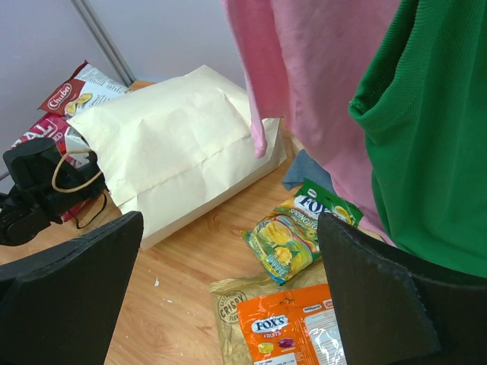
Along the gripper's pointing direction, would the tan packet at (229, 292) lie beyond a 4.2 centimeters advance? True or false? True.
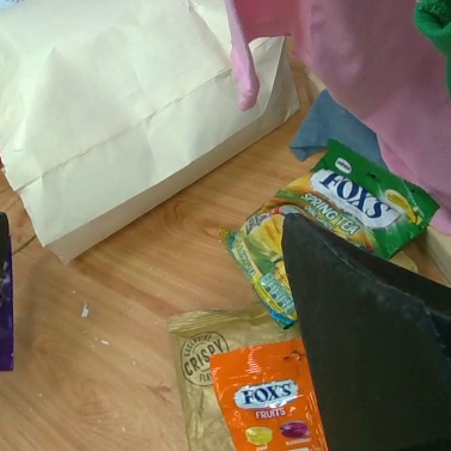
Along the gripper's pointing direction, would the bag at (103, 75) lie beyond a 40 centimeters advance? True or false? False.
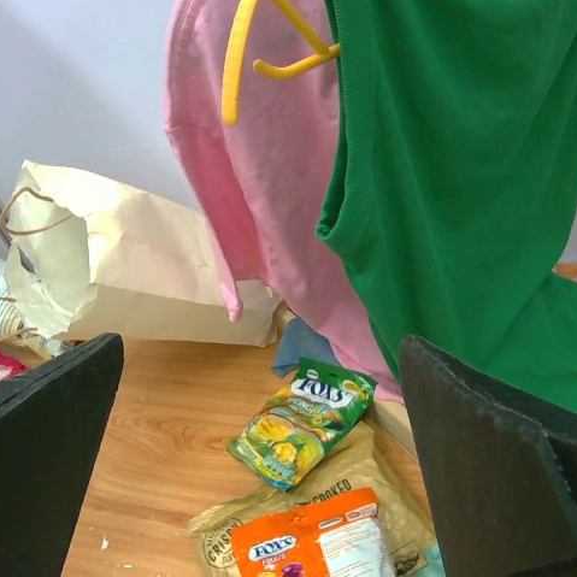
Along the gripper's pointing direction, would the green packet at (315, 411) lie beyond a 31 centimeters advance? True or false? False.
